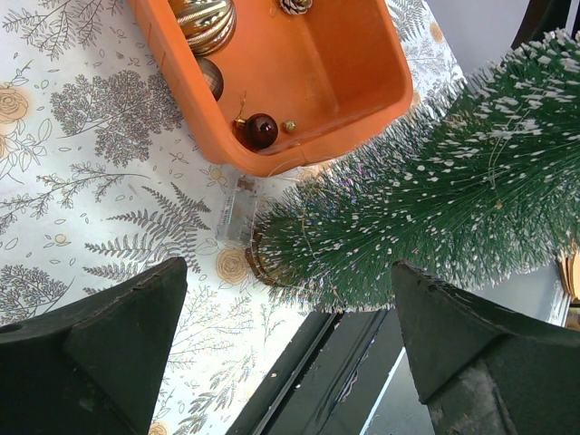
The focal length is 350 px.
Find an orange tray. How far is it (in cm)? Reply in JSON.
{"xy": [327, 68], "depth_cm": 47.2}
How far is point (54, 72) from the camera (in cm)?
30.3
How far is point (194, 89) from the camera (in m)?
0.262
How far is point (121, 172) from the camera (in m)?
0.324
